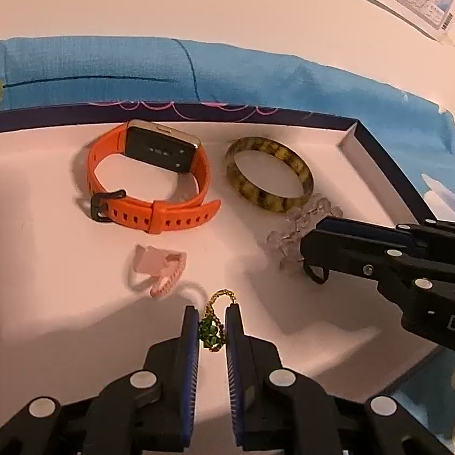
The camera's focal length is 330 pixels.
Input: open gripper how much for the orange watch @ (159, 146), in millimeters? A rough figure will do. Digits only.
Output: 64
